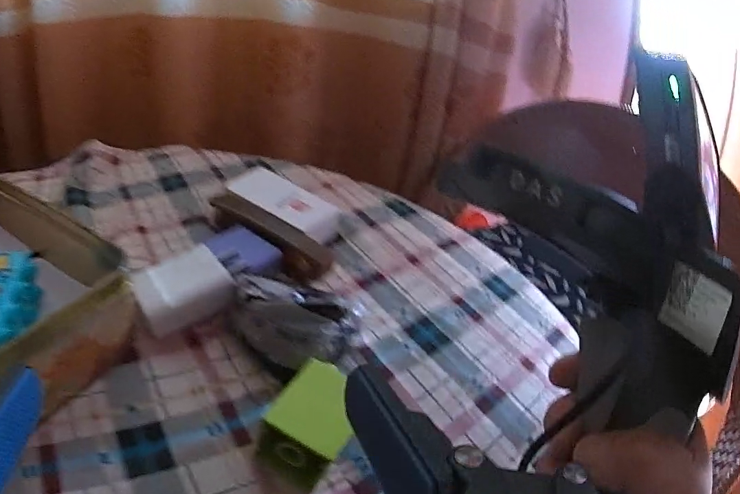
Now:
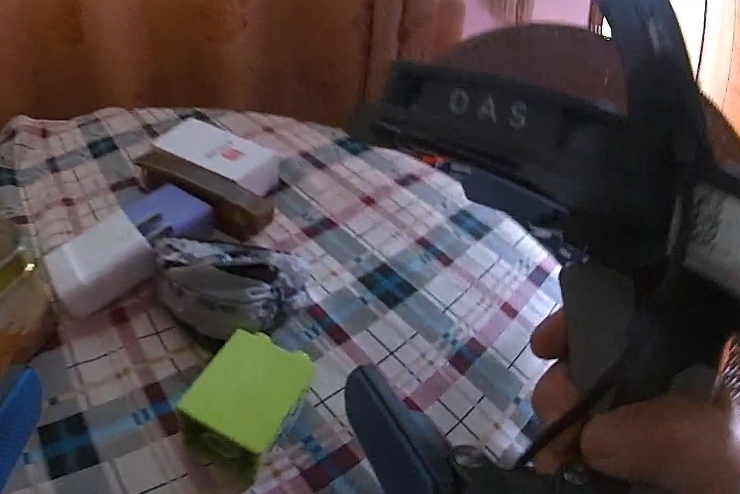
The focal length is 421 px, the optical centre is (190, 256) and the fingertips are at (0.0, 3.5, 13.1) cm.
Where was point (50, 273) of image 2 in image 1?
[136, 293]
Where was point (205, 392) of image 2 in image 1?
[287, 408]
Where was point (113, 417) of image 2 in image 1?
[188, 428]
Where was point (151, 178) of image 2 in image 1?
[223, 218]
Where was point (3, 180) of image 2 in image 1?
[76, 200]
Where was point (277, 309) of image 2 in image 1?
[339, 345]
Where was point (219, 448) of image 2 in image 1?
[290, 458]
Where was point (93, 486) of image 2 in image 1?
[169, 487]
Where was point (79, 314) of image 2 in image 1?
[159, 333]
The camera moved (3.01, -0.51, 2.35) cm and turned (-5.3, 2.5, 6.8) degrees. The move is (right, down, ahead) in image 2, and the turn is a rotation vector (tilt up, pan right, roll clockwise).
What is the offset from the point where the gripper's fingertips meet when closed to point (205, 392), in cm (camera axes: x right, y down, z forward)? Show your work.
Match in image 1: (287, 408)
Lens distortion: too large to triangulate
Depth by eye ≈ 12.9 cm
Right of the camera = (x - centre x) × depth / focal length = (205 - 190) × 12.9 / 421 = 0.5 cm
Down from the camera = (y - centre y) × depth / focal length = (392 - 256) × 12.9 / 421 = 4.2 cm
From the fingertips = (right, down, depth) - fingertips = (0.5, 4.2, 12.9) - (0.0, 3.5, 13.1) = (0.5, 0.7, -0.2) cm
If I closed now, would that point be between the fingertips? yes
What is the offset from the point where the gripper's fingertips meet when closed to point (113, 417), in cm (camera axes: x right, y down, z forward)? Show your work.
Match in image 1: (188, 428)
Lens distortion: too large to triangulate
Depth by eye ≈ 15.5 cm
Right of the camera ≈ -3.1 cm
Down from the camera ≈ 6.3 cm
From the fingertips = (right, down, depth) - fingertips = (-3.1, 6.3, 15.5) - (0.0, 3.5, 13.1) = (-3.1, 2.8, 2.4) cm
If I closed now, would that point be between the fingertips? no
